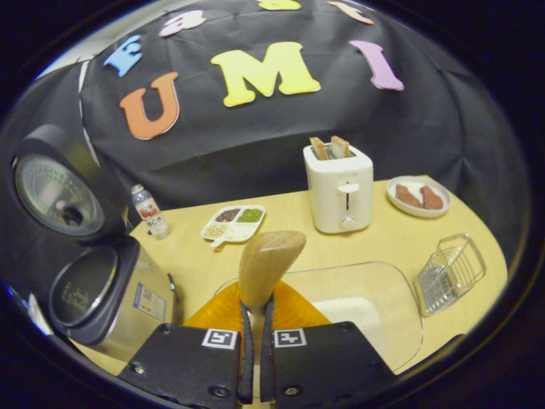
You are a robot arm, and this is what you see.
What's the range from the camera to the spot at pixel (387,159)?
I'd estimate 62.4 cm.

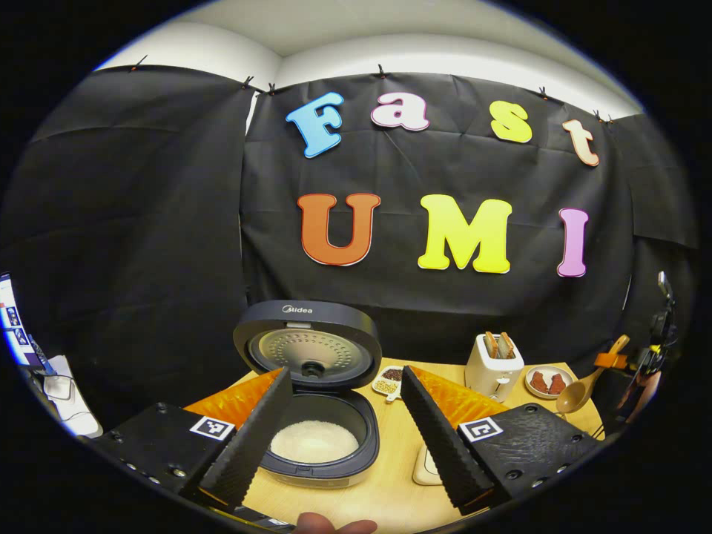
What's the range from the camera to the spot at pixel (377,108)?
I'd estimate 71.5 cm.

